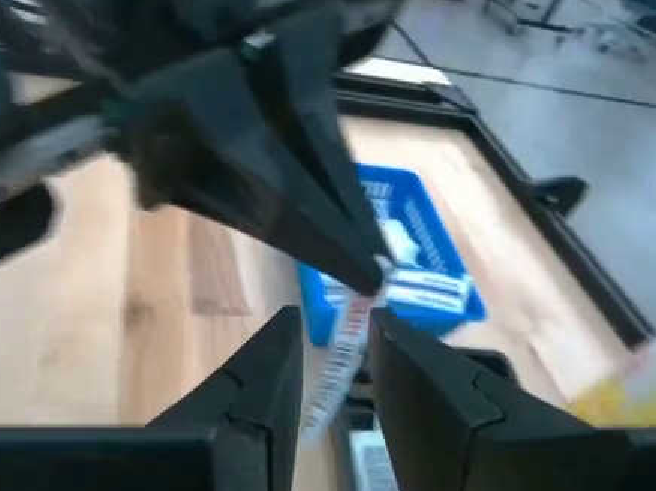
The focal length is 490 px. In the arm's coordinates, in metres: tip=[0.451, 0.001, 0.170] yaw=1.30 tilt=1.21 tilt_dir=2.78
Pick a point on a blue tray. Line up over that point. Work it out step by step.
Blue tray: pixel (394, 186)
Spot straight below the gripper: below the image
Offset right in the image ≈ 0.108 m
Offset up in the image ≈ 0.269 m
Image right, in the arm's axes = (cos(yaw), sin(yaw)) = (cos(1.30), sin(1.30)) = (0.267, 0.964)
Image up, in the arm's axes = (-sin(yaw), cos(yaw)) = (-0.964, 0.267)
Move = offset right × image right + offset up × image up = 0.108 × (0.267, 0.964) + 0.269 × (-0.964, 0.267) = (-0.230, 0.176) m
New position = tip + move = (0.451, 0.001) + (-0.230, 0.176) = (0.221, 0.177) m
Length of the move = √((-0.230)² + 0.176²) = 0.290 m
Lined up to begin with (within 0.02 m)? 0.290 ≥ 0.02, so no
